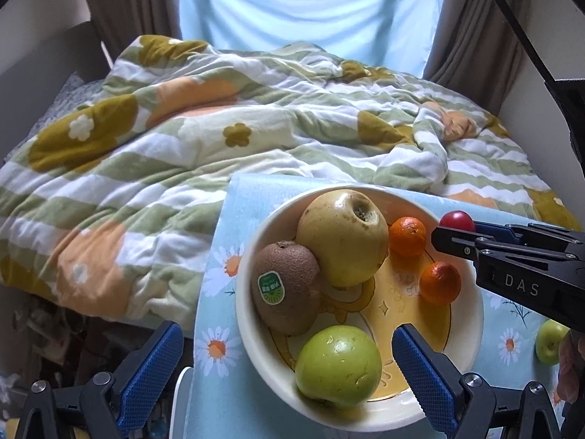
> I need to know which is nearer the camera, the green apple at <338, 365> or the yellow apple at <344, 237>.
green apple
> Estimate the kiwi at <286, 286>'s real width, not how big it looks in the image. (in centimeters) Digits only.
4.6
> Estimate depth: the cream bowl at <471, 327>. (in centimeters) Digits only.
16.7
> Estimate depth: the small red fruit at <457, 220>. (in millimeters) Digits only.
168
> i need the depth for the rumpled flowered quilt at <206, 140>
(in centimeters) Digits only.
54.0
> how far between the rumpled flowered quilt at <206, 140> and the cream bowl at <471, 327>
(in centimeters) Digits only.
59.1
